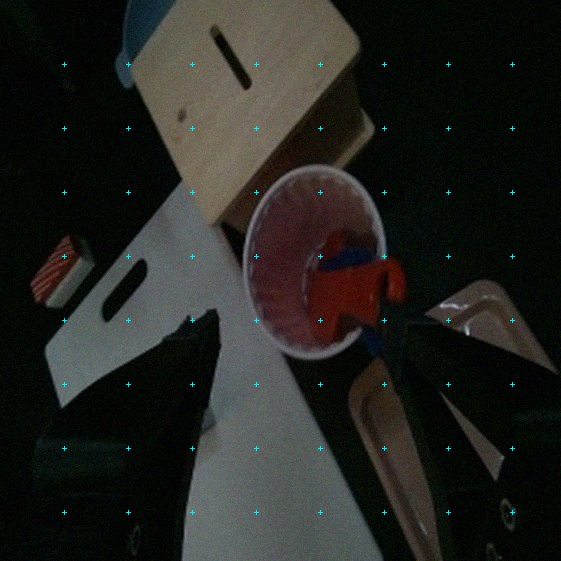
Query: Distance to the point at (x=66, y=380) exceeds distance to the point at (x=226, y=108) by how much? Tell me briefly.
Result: Something like 6.9 inches.
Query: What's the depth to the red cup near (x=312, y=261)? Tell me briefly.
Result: The depth is 13.3 inches.
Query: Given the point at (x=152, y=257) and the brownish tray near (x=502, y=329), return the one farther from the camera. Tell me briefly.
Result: The point at (x=152, y=257) is further.
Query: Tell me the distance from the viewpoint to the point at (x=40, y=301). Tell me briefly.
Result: Estimated at 17.5 inches.
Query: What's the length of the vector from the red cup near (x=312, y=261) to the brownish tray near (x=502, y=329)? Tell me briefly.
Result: It's about 6.8 inches.
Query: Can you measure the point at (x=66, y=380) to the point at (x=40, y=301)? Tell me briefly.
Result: Somewhere around 3.3 inches.
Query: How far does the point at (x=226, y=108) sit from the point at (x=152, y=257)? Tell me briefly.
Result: Best guess: 8.1 inches.
